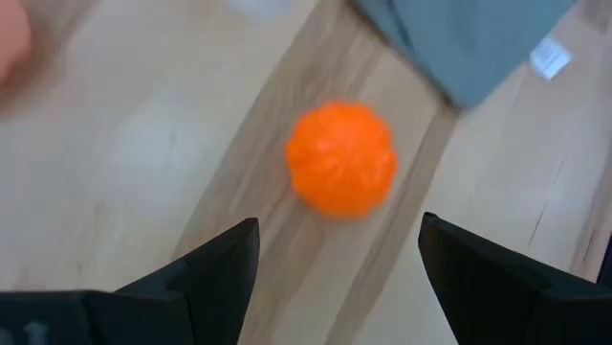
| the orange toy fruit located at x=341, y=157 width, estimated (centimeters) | 5.0 |
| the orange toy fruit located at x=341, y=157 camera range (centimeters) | 12.9 |
